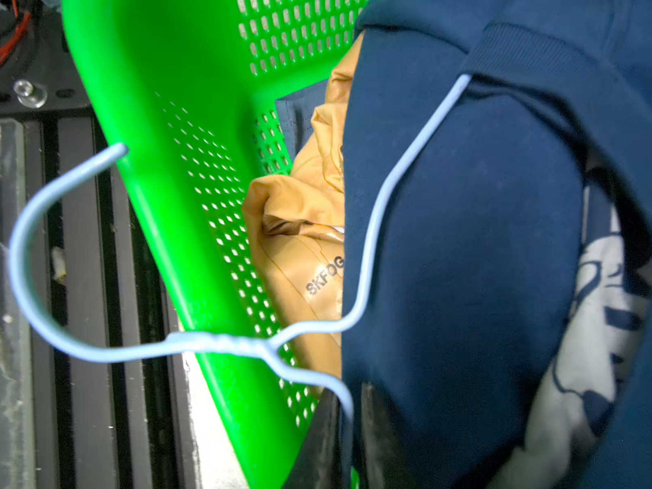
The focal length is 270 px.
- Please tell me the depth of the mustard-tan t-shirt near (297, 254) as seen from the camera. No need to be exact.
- Close to 15 cm.
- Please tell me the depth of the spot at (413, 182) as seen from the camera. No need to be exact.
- Close to 11 cm.
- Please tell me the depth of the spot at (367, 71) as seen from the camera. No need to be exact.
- Close to 14 cm.
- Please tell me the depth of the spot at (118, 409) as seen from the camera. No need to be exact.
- Close to 18 cm.
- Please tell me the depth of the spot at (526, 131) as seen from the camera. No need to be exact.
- Close to 9 cm.
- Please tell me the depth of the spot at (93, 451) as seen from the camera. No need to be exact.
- Close to 17 cm.
